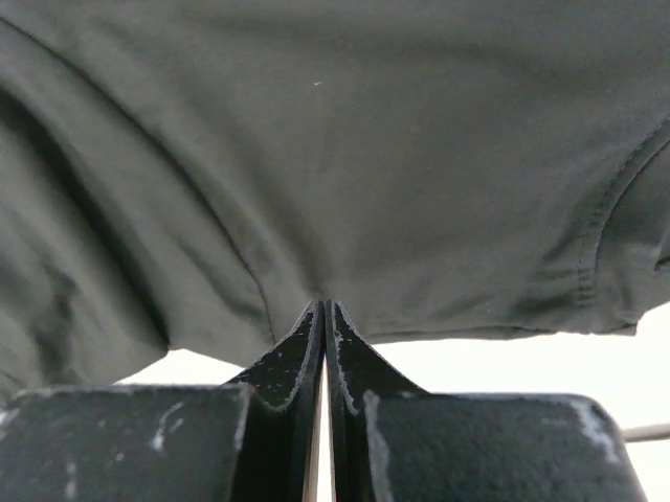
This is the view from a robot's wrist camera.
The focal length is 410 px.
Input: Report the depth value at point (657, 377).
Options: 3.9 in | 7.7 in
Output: 7.7 in
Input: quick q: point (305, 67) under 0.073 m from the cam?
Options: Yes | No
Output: No
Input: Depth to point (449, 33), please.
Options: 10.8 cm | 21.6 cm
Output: 10.8 cm
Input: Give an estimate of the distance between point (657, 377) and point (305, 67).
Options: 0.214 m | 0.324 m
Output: 0.214 m
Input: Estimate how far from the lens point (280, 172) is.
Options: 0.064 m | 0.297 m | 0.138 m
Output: 0.138 m
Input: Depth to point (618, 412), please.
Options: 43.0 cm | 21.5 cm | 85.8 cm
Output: 21.5 cm
